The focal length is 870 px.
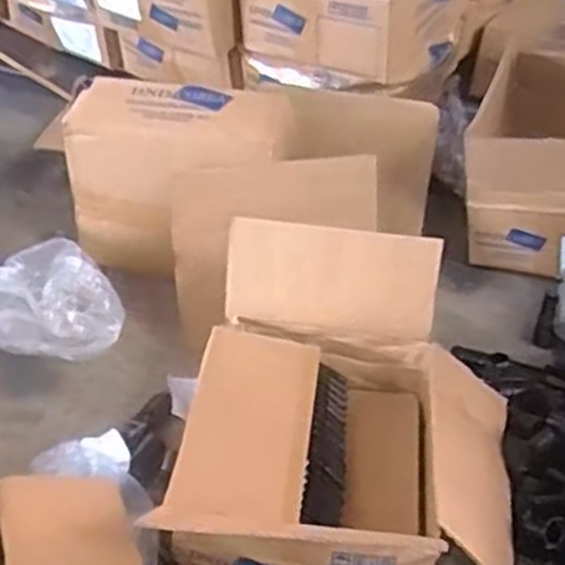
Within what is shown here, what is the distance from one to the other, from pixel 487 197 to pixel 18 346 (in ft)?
2.47

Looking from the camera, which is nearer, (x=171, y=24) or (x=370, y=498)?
(x=370, y=498)

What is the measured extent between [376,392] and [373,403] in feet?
0.07

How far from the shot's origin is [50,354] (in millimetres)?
1200

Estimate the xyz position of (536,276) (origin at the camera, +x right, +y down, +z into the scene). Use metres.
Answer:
(0.407, -0.009, 1.399)

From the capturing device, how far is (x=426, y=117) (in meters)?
1.41

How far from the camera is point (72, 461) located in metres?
0.97

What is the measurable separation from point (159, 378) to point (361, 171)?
41.2cm

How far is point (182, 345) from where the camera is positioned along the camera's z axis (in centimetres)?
127.3

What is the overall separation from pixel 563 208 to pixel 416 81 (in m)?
0.34

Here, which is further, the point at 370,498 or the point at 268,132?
the point at 268,132

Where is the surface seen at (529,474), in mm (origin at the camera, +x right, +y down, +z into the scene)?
(297, 232, 1046)

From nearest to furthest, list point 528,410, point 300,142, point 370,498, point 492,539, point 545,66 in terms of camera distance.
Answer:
point 492,539 → point 370,498 → point 528,410 → point 300,142 → point 545,66

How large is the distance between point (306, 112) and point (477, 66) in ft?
1.71

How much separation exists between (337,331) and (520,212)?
0.45 m

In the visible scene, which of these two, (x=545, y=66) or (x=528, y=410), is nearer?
(x=528, y=410)

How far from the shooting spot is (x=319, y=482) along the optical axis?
100.1 centimetres

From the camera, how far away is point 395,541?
84.2cm

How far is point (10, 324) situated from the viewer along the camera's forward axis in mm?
1207

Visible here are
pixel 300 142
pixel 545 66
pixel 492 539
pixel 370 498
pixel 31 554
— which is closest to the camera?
pixel 31 554

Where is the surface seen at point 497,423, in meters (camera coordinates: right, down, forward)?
(0.268, 0.177, 1.088)

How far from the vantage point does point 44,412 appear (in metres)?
1.14

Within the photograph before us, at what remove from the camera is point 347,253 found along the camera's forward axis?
105.4 centimetres
